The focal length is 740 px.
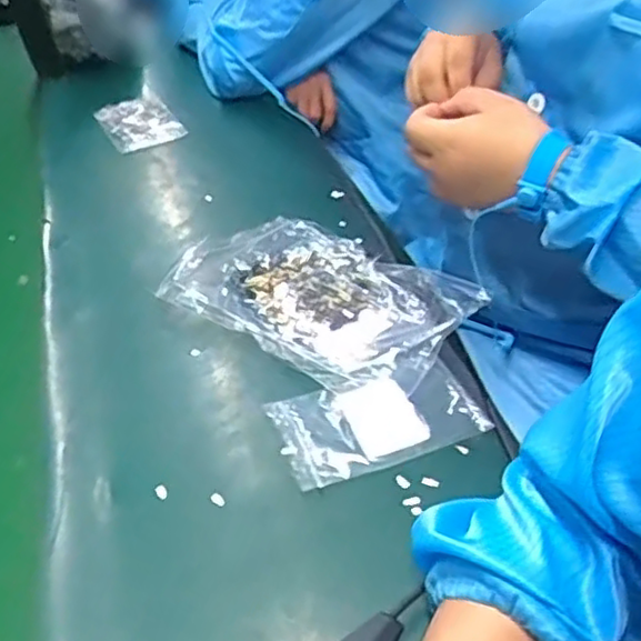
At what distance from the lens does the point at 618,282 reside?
1.789ft

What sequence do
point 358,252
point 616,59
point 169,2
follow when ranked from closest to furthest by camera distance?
point 616,59
point 358,252
point 169,2

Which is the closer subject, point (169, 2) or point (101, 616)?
point (101, 616)

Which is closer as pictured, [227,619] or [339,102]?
[227,619]

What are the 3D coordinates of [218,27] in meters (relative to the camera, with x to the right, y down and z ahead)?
(-0.137, -0.394, 0.997)

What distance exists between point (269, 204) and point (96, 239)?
0.188m

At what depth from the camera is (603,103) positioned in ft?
1.917

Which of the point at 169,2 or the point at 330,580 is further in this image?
the point at 169,2

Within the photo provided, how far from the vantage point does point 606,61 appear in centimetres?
56.5

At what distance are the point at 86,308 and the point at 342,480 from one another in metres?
0.321

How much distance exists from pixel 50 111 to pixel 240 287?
1.859 feet

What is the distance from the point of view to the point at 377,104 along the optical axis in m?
1.126

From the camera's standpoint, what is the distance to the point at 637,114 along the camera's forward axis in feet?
1.796

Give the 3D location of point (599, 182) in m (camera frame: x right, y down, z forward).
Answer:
(0.199, -0.098, 0.524)

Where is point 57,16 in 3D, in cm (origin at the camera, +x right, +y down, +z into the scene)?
(-38.4, -44.4, 108.7)

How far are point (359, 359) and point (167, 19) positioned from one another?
0.927 meters

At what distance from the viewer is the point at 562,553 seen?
0.372 meters

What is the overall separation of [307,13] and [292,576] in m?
0.748

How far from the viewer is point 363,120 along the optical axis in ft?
3.680

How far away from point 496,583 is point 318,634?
0.125 metres

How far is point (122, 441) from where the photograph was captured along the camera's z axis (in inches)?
21.83

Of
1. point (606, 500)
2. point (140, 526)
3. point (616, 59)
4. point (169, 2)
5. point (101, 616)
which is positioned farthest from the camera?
point (169, 2)

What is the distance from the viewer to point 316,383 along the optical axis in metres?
0.581
